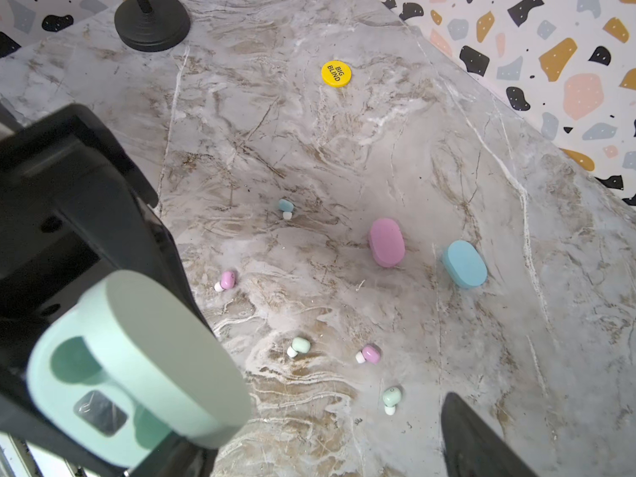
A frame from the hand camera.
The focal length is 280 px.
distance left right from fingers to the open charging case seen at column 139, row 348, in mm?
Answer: left by 46 mm
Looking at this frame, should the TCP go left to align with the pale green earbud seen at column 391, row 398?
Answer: nope
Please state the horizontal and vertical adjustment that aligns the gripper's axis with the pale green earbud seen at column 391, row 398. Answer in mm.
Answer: right by 69 mm, then down by 197 mm
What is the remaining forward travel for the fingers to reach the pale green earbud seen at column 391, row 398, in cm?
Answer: ~15.0 cm
